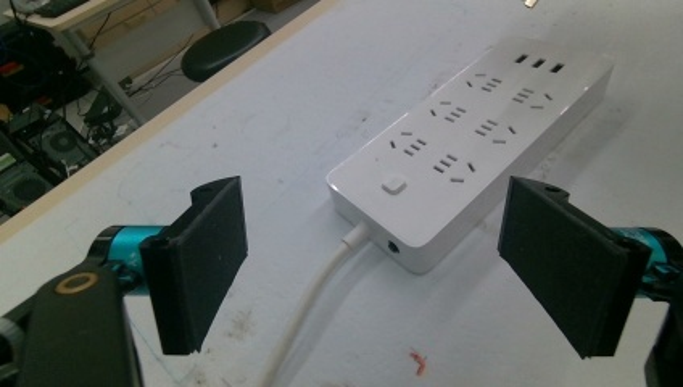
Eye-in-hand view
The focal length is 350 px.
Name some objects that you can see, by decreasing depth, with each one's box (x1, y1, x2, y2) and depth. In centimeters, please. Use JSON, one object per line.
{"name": "white desk", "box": [26, 0, 221, 124], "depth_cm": 173.9}
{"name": "black stool", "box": [180, 21, 271, 82], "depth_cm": 112.6}
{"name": "white desk", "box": [0, 0, 683, 387], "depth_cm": 35.3}
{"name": "white power strip", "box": [327, 39, 612, 274], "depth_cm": 21.5}

